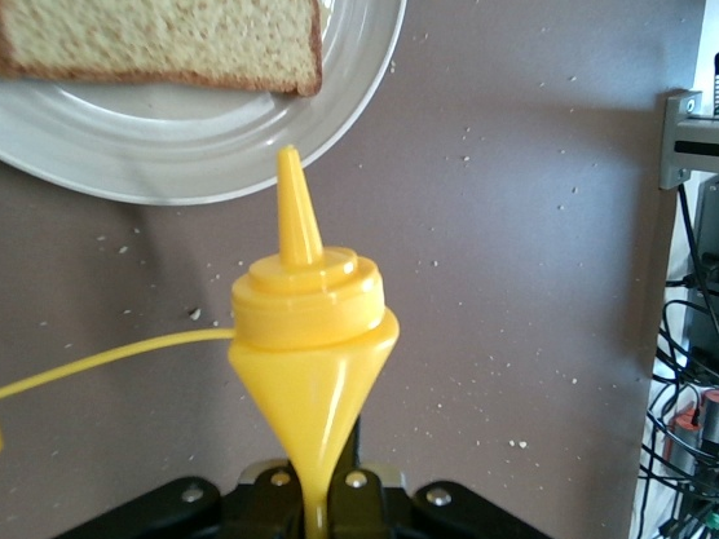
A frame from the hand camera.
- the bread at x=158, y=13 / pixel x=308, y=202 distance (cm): 10.3
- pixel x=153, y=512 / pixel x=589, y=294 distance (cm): 40.6
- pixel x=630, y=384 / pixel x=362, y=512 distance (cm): 52.1
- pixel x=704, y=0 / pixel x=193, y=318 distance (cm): 46.8
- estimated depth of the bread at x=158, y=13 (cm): 17.3
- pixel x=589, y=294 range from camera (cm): 43.0
